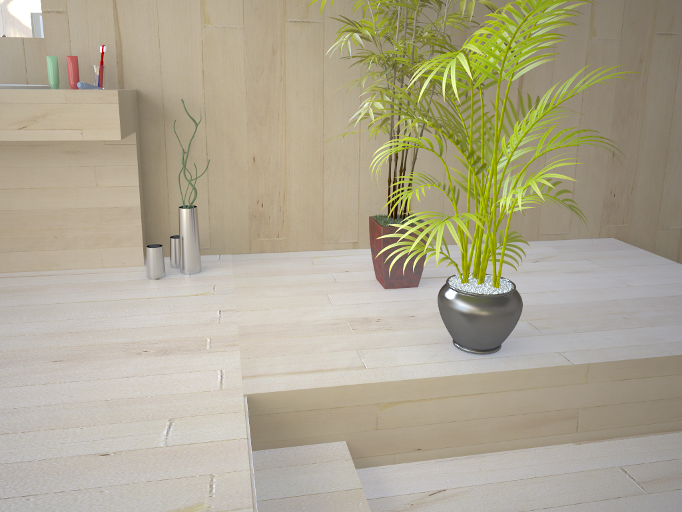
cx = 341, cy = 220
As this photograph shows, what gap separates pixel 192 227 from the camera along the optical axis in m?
2.50

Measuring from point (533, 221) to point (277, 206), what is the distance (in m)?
1.37

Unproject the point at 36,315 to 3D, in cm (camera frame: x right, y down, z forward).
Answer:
(-107, 33, 208)

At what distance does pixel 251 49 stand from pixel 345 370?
1.60 m

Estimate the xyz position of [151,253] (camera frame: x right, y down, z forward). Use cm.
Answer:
(-79, 14, 245)

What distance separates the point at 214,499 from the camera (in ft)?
3.81

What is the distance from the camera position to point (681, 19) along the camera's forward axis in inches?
120

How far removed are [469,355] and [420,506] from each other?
47cm

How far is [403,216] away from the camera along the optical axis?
92.5 inches

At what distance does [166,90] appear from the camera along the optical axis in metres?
2.63

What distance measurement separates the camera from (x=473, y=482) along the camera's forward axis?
5.34ft

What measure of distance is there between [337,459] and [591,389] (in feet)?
2.64

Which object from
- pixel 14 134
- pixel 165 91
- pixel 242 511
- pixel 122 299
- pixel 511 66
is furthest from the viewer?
pixel 511 66

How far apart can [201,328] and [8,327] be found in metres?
0.64

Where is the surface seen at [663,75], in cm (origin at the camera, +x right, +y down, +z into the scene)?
(170, -76, 311)

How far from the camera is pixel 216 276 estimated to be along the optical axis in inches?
99.3

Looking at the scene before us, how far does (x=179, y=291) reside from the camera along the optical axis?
233 cm

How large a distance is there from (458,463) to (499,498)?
0.17 m

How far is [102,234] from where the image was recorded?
2.58 meters

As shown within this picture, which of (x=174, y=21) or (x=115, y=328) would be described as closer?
(x=115, y=328)

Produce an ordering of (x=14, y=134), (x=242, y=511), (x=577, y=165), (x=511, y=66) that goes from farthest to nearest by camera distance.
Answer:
(x=577, y=165) > (x=511, y=66) > (x=14, y=134) > (x=242, y=511)

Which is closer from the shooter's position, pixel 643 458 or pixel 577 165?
pixel 643 458
